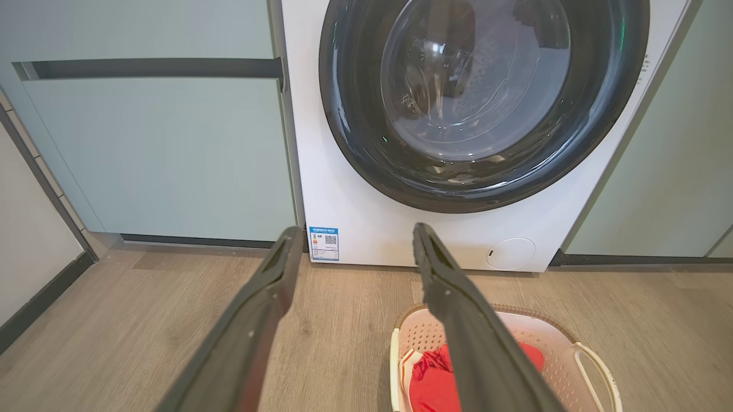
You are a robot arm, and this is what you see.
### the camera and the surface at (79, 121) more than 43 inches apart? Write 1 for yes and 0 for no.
0

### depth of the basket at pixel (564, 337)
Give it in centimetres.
43.0 centimetres

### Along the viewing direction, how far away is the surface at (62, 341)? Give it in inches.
21.8 inches

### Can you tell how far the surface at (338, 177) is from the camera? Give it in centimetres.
56.3 centimetres

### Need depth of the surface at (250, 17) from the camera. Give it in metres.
0.416 metres

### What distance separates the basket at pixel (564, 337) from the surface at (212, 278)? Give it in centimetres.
75.6 centimetres

